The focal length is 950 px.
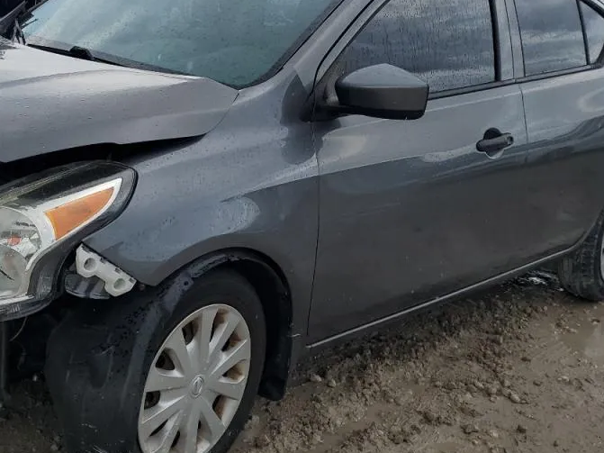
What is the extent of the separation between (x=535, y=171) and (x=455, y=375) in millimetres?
937

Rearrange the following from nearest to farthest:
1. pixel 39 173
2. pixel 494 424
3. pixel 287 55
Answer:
pixel 39 173
pixel 287 55
pixel 494 424

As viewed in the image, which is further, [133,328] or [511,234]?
[511,234]

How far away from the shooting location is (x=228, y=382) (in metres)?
3.00

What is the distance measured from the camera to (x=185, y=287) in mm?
2708

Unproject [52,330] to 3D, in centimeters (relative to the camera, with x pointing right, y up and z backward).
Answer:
(-72, -30, -271)

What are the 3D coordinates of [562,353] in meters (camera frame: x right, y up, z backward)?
(1.22, -0.59, -4.64)

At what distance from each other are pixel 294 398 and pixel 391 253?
2.36 ft

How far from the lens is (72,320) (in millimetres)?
2653

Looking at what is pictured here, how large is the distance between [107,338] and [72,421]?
10.5 inches

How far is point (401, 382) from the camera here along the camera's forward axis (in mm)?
4005

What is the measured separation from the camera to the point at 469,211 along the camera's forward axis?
3.81 meters

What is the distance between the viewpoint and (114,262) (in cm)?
253

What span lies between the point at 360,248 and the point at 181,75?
86 centimetres

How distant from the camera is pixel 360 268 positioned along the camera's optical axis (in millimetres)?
3350

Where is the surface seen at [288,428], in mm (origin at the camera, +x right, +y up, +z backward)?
(-52, -728, -3504)

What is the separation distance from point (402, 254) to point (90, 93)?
4.47ft

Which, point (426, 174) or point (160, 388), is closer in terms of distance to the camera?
point (160, 388)

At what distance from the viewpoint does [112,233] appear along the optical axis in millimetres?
2530

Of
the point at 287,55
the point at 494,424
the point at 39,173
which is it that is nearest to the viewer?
the point at 39,173

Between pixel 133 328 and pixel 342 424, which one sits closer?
pixel 133 328

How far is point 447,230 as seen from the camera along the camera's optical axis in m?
3.72

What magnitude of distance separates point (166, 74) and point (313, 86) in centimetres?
49
